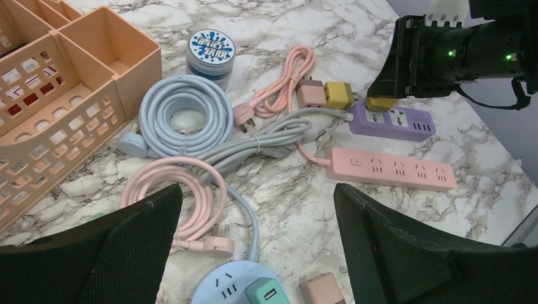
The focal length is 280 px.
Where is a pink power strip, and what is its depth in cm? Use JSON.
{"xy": [359, 166], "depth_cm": 40.6}
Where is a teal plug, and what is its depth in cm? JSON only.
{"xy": [264, 291], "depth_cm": 25.7}
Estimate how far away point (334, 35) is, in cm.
55.5
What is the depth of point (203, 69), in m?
0.356
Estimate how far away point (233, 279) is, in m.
0.295
